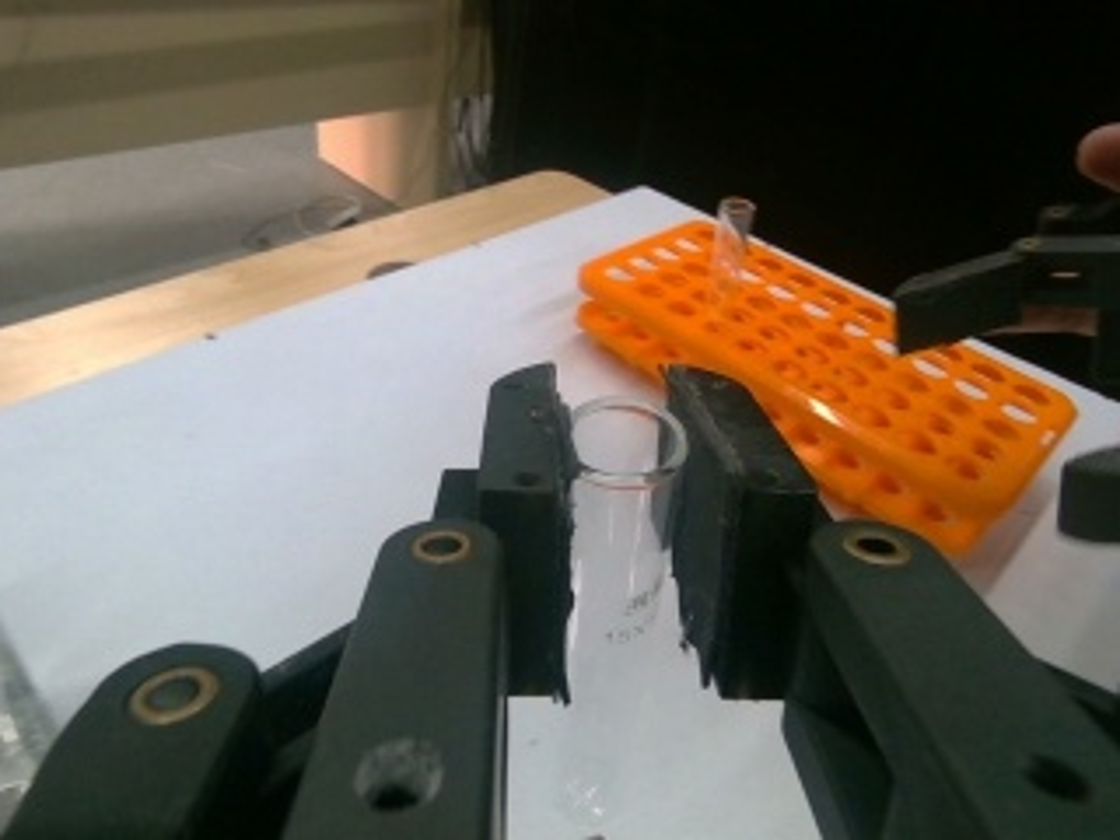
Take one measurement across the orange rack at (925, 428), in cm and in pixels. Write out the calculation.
True span ~ 24.1 cm
Edge pixels: (590, 262), (1024, 484)
Span in pixels = sqrt((1024 - 590)**2 + (484 - 262)**2) = 487 px
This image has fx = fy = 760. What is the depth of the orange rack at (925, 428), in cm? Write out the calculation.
Depth = focal length * true span / span in pixels = 760 * 24.1 / 487 = 37.6 cm
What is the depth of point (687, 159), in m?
1.350
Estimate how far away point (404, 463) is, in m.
0.360
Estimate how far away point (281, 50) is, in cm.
153.5
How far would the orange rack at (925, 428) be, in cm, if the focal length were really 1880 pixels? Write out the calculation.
Depth = focal length * true span / span in pixels = 1880 * 24.1 / 487 = 93.0 cm
